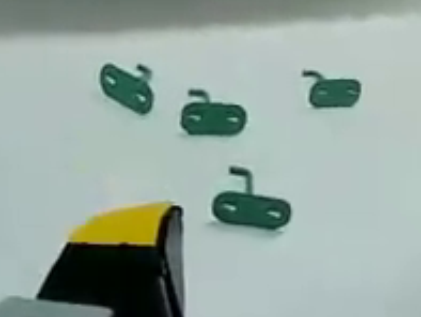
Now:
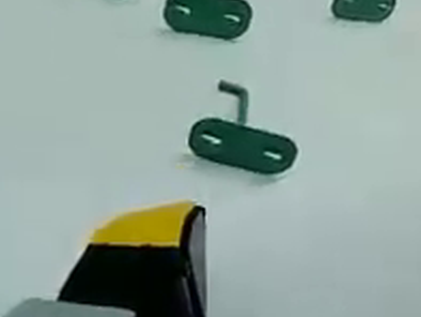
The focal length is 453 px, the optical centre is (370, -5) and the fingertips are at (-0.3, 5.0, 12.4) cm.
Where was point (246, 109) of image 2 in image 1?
[251, 184]
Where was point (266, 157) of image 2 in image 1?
[268, 216]
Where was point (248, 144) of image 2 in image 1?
[255, 207]
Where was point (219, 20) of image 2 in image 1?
[223, 122]
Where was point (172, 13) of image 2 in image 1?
[186, 121]
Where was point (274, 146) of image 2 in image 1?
[274, 207]
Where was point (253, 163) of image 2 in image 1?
[259, 221]
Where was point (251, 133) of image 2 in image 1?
[256, 200]
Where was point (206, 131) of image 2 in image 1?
[224, 201]
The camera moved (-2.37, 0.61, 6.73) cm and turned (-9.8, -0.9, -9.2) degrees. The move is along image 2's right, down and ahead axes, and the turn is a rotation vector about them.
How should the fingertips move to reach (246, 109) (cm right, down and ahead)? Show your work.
Same point in image 1: (251, 184)
Lens distortion: too large to triangulate
Estimated depth ~ 19.7 cm
Right of the camera ~ -5.7 cm
Down from the camera ~ 5.2 cm
From the fingertips = (right, down, depth) - fingertips = (-5.7, 5.2, 19.7) - (-0.3, 5.0, 12.4) = (-5.4, 0.2, 7.3) cm
Between the fingers? no
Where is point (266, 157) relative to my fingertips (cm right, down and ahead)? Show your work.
Same point in image 1: (268, 216)
Lens distortion: too large to triangulate
Estimated depth ~ 17.3 cm
Right of the camera ~ -4.2 cm
Down from the camera ~ 6.6 cm
From the fingertips = (right, down, depth) - fingertips = (-4.2, 6.6, 17.3) - (-0.3, 5.0, 12.4) = (-3.9, 1.6, 4.9) cm
Between the fingers? no
